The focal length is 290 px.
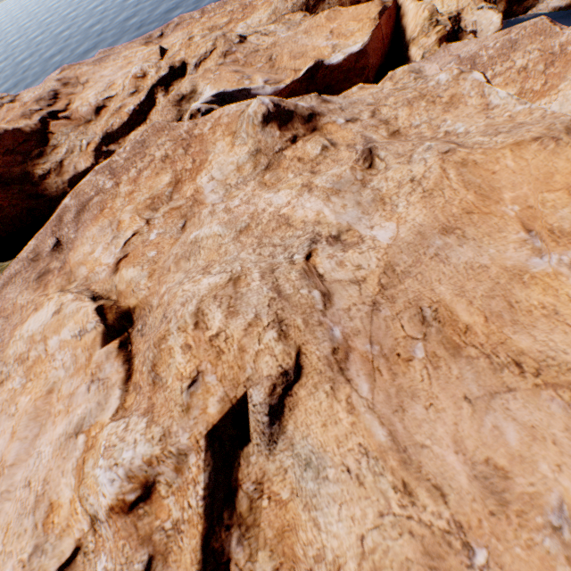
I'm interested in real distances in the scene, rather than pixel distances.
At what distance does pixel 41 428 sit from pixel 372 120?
28.1 meters

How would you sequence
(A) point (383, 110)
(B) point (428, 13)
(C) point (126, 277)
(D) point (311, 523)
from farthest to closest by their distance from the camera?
(B) point (428, 13), (A) point (383, 110), (C) point (126, 277), (D) point (311, 523)

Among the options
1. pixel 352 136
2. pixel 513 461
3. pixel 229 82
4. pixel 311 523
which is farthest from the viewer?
pixel 229 82

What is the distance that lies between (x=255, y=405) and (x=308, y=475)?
3148 mm

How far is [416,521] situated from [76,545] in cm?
1299

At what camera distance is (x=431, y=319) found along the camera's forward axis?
12.4 meters

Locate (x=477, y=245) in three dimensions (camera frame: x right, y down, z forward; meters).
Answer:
(8.73, -1.80, 12.97)

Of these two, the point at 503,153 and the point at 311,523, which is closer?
the point at 311,523

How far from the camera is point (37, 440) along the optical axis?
530 inches

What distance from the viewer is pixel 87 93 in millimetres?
38375

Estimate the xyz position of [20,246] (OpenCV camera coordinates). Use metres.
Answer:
(-25.32, -3.71, 27.33)

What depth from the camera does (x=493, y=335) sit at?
37.3ft

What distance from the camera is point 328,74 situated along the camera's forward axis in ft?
99.0

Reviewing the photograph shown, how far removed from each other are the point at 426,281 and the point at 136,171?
927 inches

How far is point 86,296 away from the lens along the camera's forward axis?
18.3 metres

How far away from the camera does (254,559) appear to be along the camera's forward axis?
33.4ft

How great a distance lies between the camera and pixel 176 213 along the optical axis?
21.2 metres

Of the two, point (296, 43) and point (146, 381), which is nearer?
point (146, 381)

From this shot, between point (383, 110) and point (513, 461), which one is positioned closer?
point (513, 461)

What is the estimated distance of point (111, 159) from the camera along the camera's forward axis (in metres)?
24.6

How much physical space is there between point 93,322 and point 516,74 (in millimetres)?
37555

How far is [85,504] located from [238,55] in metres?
43.1

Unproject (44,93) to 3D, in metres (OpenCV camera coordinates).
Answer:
(-31.83, -25.36, 37.66)
